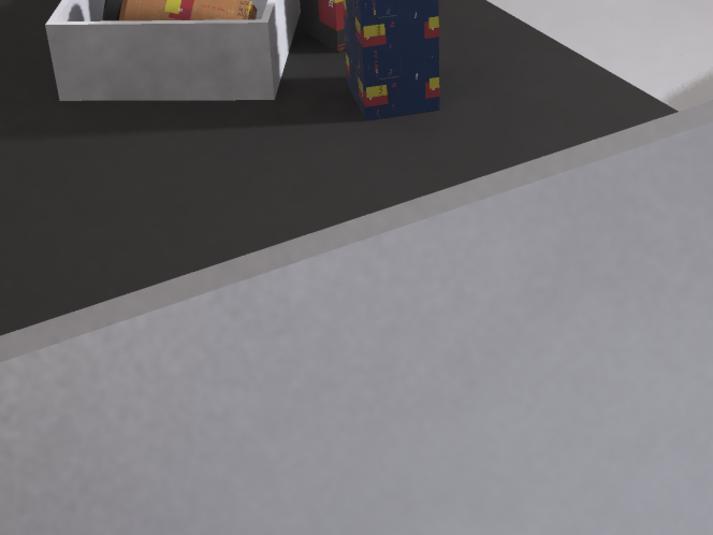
Question: Which is closest to the camera between the spot at [272, 73] and the spot at [14, 236]?
Answer: spot at [14, 236]

Question: Find the depth of the spot at [665, 221]. In m, please. Round it. Leave out the unit.
Answer: 0.77

Question: Is the spot at [259, 3] further away from the camera than the spot at [315, 305]?
Answer: Yes

Question: Find the distance between the spot at [284, 66] and the camera. In m, please. Round it. Leave out the unit.
Answer: 1.23

Question: What's the depth of the spot at [666, 176] in this frame in m? Round it. Leave out the unit.
Answer: 0.75

Question: Distance of the spot at [272, 73] relative to the spot at [14, 236] in m? Round it. Leave out the unit.
Answer: 0.29

Question: what's the real distance the spot at [665, 221] to the spot at [666, 176]
In m, please. Round it. Leave out the unit.
Answer: 0.03

